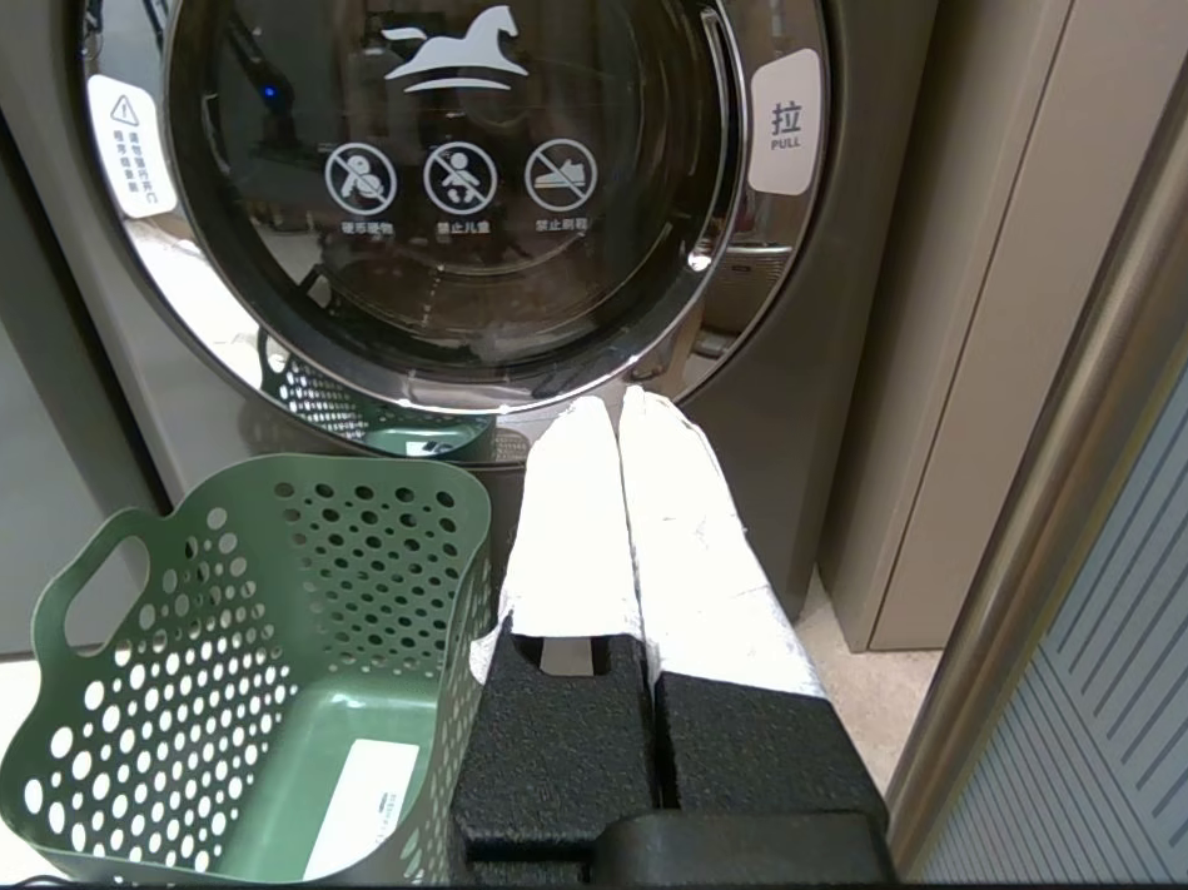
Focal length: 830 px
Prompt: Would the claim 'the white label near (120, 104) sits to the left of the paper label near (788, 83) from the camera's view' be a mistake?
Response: no

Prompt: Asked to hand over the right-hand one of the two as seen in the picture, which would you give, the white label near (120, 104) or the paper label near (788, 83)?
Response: the paper label

